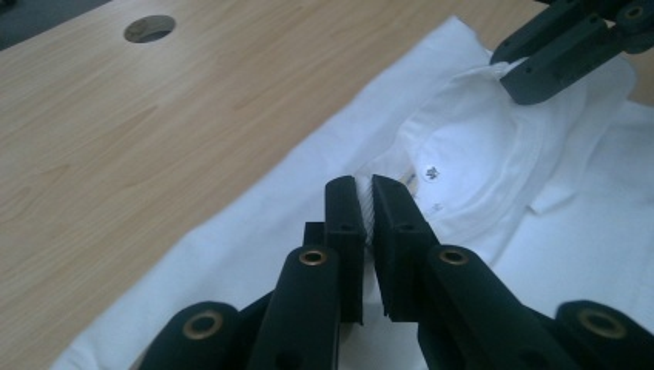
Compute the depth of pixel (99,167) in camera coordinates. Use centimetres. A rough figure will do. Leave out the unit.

23

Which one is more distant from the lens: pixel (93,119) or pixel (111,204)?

pixel (93,119)

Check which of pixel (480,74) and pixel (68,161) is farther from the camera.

pixel (68,161)

